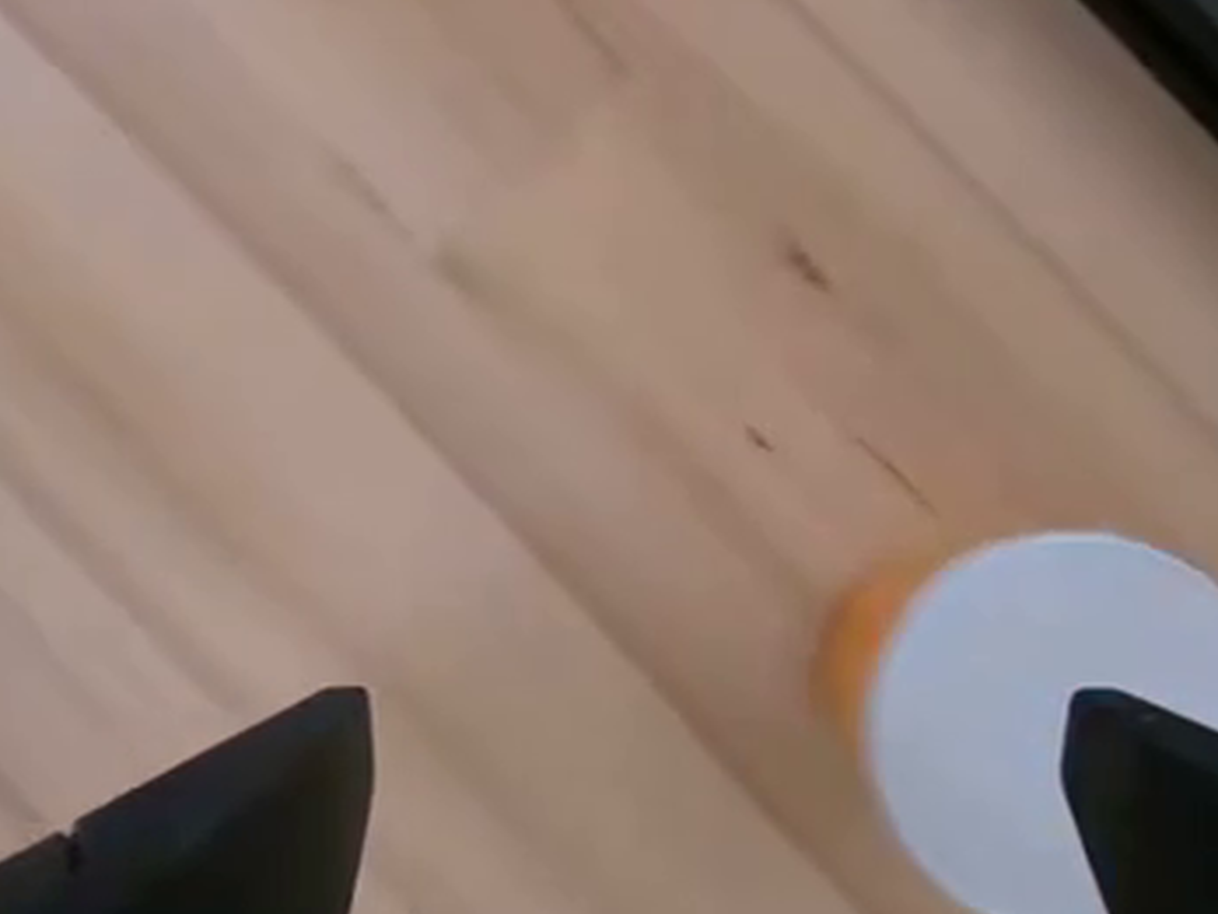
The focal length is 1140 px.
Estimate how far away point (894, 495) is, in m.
0.19
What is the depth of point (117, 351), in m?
0.20
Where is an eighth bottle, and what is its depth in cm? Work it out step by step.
Position in the image: (1020, 730)
Endpoints: (903, 845), (1169, 553)
Size in the image = √((1169 - 903)² + (845 - 553)²) = 395 px
Physical size ≈ 4.3 cm
Distance from the camera = focal length · physical size / size in the image = 1140 · 4.3 / 395 = 12.4 cm
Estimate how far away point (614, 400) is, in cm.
19.2
